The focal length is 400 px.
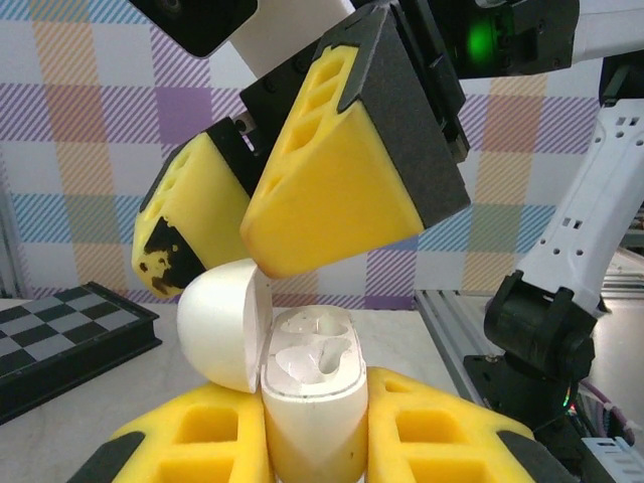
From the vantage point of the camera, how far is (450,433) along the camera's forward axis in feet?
0.216

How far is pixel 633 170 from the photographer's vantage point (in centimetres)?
33.9

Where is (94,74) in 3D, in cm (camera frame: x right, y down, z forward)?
(-34.8, -26.3, 61.3)

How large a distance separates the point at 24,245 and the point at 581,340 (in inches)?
32.89

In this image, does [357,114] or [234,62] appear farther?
[234,62]

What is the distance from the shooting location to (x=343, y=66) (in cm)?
9.7

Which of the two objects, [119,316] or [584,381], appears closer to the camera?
[584,381]

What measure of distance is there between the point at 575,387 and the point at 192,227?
40.3 centimetres

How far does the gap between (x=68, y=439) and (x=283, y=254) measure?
16.33 inches

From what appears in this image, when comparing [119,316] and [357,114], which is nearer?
[357,114]

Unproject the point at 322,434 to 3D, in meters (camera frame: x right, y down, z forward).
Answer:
(0.001, 0.032, 0.066)

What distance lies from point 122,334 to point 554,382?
1.581ft

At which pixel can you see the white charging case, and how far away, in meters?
(314,403), 0.064 meters

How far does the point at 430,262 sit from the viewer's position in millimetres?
708

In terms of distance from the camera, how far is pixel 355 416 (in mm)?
68

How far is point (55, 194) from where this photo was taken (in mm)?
672

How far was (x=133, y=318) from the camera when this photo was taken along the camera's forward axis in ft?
1.694

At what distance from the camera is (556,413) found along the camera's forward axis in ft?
1.251
